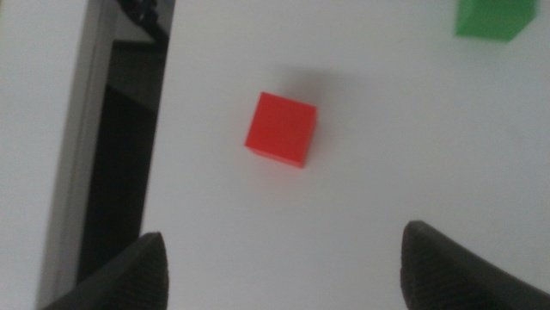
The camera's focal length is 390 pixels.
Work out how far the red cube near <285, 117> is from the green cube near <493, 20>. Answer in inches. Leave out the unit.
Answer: 7.7
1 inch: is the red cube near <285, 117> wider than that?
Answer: Yes.
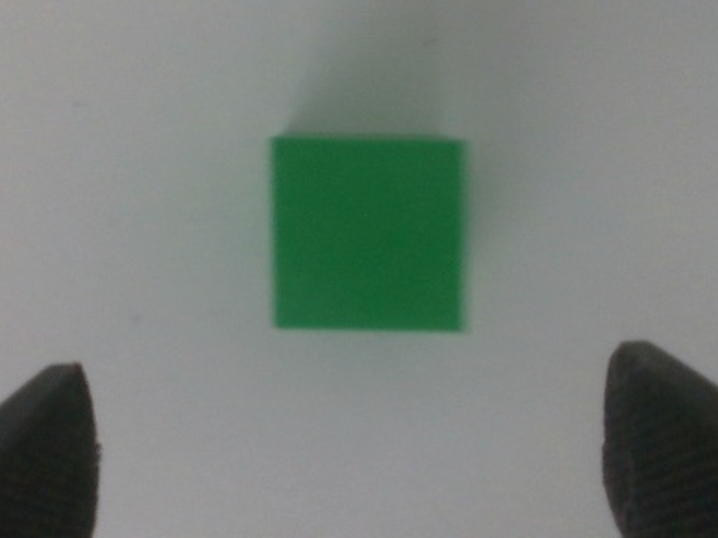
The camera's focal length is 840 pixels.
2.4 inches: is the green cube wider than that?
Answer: No.
